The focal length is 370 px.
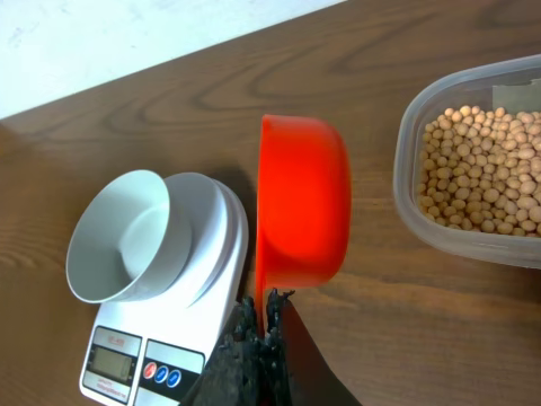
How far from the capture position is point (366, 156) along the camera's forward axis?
1.047ft

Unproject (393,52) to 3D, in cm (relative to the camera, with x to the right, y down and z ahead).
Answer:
(11.9, -14.6, 35.9)

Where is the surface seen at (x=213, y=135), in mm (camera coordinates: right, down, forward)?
(-68, -80, 431)

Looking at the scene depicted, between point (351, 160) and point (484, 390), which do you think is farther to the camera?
point (351, 160)

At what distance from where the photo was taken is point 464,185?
0.700ft

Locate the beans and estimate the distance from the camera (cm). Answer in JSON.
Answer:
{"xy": [510, 169], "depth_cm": 21.4}

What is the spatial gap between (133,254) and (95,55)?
42.4cm

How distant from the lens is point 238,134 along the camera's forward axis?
16.18 inches

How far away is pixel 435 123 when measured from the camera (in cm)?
23.9

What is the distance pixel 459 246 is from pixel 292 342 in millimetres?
144

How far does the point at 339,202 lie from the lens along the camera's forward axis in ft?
0.311

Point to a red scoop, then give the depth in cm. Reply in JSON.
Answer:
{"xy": [303, 196], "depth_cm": 9.2}

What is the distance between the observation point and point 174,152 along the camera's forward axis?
0.454 m

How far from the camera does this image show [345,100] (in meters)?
0.359

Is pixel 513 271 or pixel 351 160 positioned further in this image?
pixel 351 160

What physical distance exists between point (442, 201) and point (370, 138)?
0.127 metres

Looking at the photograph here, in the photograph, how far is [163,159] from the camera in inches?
18.03

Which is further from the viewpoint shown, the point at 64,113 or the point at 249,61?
the point at 64,113

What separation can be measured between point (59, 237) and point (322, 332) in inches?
16.00
